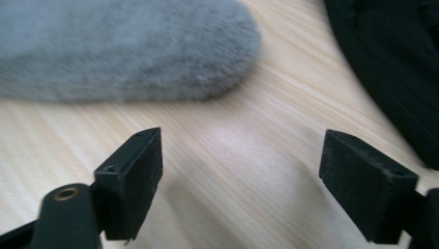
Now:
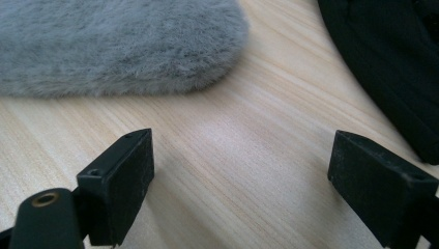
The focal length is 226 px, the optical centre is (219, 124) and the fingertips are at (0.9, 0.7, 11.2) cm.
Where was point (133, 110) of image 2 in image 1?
[152, 115]
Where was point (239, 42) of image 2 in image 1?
[253, 53]
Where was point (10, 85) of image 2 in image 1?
[42, 92]
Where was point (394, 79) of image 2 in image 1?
[401, 88]
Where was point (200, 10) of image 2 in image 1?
[217, 24]
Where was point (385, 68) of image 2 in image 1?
[392, 78]
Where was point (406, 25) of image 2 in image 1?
[412, 36]
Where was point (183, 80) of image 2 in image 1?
[201, 88]
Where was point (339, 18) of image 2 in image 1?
[346, 27]
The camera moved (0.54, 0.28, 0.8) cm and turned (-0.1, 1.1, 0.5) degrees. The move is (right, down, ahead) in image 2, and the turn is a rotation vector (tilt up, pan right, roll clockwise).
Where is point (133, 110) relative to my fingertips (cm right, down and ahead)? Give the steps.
Match in image 1: (152, 115)
Lens distortion: small
Without the rotation = (152, 115) rotated by (0.1, -1.1, -0.5) degrees = (147, 115)
Parallax in x = 147 - 133 = 14 px
Pixels from centre = 147 - 219 = -72 px
Depth = (focal length * move right - pixels from centre * move ahead) / parallax = (226 * 0.54 - (-72) * 0.8) / 14 = (122.04 - (-57.6)) / 14 = 179.64 / 14 = 12.8 cm
Right of the camera = (x - centre x) * depth / focal length = (133 - 219) * 12.8 / 226 = -4.9 cm
Down from the camera = (y - centre y) * depth / focal length = (110 - 124) * 12.8 / 226 = -0.8 cm
Offset = (right, down, depth) - fingertips = (-4.9, -0.8, 12.8) - (0.9, 0.7, 11.2) = (-5.8, -1.5, 1.6) cm
Would the fingertips close on that exact spot? no
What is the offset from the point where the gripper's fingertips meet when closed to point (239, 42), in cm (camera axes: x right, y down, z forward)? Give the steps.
Match in image 1: (253, 53)
Lens distortion: small
Without the rotation = (253, 53) rotated by (0.1, -1.1, -0.5) degrees = (248, 52)
Parallax in y = 52 - 42 = 10 px
Pixels from centre = 52 - 124 = -72 px
Depth = (focal length * move down - pixels from centre * move ahead) / parallax = (226 * 0.28 - (-72) * 0.8) / 10 = (63.28 - (-57.6)) / 10 = 120.88 / 10 = 12.1 cm
Right of the camera = (x - centre x) * depth / focal length = (239 - 219) * 12.1 / 226 = 1.1 cm
Down from the camera = (y - centre y) * depth / focal length = (42 - 124) * 12.1 / 226 = -4.4 cm
Offset = (right, down, depth) - fingertips = (1.1, -4.4, 12.1) - (0.9, 0.7, 11.2) = (0.2, -5.1, 0.9) cm
Would the fingertips close on that exact spot? no
